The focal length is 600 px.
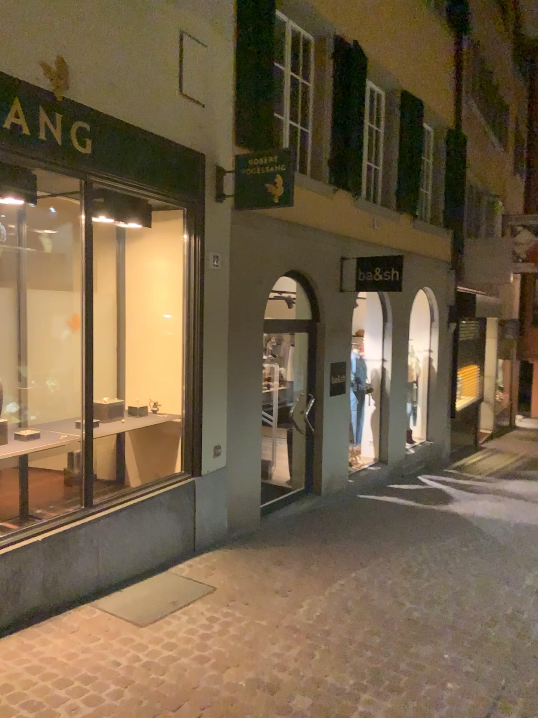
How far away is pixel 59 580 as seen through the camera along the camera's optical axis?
3.77 metres

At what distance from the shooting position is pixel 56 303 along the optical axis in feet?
15.1

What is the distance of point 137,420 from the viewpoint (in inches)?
186

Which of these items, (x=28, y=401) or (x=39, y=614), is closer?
(x=39, y=614)

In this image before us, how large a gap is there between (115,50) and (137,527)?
3356 mm

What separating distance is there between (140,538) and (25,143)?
284 cm

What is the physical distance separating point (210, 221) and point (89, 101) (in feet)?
4.66

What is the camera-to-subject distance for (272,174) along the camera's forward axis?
484 centimetres

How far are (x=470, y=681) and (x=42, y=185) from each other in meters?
3.83

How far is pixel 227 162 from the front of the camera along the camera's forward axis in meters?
4.99

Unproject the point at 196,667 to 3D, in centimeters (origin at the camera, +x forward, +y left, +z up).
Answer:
(316, 38, -168)

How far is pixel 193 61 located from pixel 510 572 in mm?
4891

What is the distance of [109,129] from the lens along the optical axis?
398 cm

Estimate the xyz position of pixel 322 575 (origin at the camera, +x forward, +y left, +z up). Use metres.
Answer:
(4.62, -0.42, -1.74)

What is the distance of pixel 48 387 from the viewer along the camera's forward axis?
456 cm

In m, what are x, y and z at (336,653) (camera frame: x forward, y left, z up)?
(3.42, -0.39, -1.74)

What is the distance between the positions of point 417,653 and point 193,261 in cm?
330

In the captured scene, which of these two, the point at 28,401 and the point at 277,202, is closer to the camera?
the point at 28,401

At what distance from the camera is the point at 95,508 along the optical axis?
414 cm

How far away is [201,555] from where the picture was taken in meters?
4.96

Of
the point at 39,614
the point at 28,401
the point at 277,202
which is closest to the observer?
the point at 39,614

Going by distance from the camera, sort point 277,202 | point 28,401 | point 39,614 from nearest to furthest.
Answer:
point 39,614
point 28,401
point 277,202
